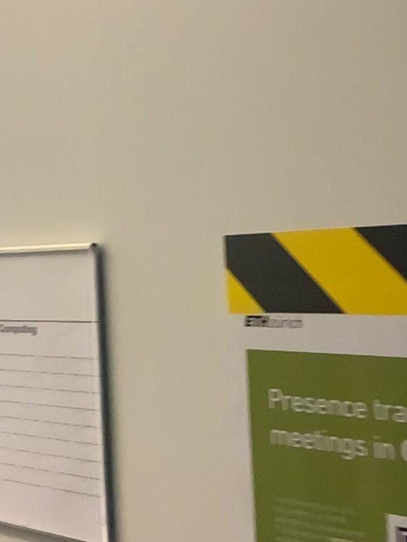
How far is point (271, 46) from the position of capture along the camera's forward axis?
61 centimetres

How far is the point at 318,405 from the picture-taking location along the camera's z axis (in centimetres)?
60

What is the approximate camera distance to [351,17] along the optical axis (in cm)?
57

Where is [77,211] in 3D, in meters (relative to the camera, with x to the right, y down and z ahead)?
(-0.09, -0.04, 0.72)

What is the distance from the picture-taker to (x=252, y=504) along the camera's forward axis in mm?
633

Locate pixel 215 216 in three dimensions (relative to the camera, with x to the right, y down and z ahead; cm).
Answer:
(1, -3, 64)

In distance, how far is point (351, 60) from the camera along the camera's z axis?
1.88 ft

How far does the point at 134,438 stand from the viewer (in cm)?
70

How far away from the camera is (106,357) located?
0.71 m

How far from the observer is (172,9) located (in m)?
0.65

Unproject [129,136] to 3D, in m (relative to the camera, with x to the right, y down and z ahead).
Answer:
(-0.05, -0.09, 0.68)

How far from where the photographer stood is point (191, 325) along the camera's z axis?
0.66m
